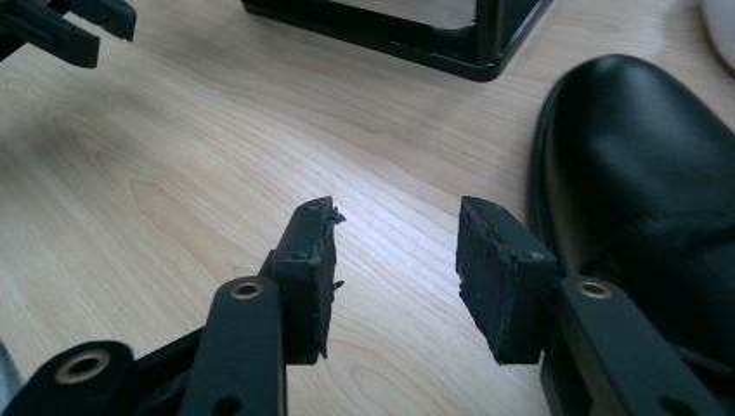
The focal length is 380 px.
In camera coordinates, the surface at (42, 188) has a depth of 31 centimeters.
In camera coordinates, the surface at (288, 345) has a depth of 8 centimeters.
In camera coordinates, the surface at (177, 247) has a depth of 25 centimeters.
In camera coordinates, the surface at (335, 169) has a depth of 25 centimeters.
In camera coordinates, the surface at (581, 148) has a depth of 17 centimeters.
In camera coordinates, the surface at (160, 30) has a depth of 39 centimeters.
